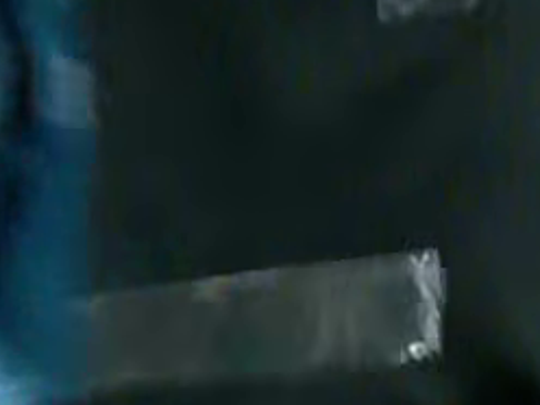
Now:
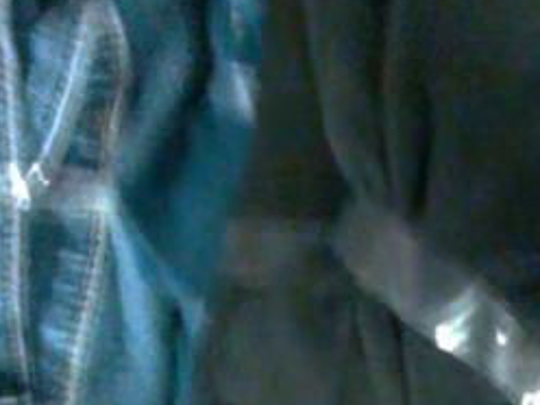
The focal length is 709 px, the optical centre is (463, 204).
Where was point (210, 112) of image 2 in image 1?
[49, 134]
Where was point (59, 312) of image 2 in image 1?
out of view
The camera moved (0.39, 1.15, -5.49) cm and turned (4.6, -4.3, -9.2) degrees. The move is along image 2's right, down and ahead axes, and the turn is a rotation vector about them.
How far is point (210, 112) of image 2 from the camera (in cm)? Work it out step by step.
In image 1: (49, 134)
Lens distortion: small
With the camera's turn undone = (49, 134) rotated by (-4.6, 4.3, 9.2) degrees = (131, 135)
Disparity in x = 131 - 210 = -79 px
Pixels from centre = 131 - 463 = -332 px
Depth = (focal length * move right - pixels from centre * move ahead) / disparity = (709 * 0.39 - (-332) * (-5.49)) / (-79) = (276.51 - 1822.68) / (-79) = -1546.17 / (-79) = 19.6 cm
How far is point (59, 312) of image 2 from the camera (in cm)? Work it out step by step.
In image 1: out of view, so can't triangulate
Depth by eye: about 20.4 cm
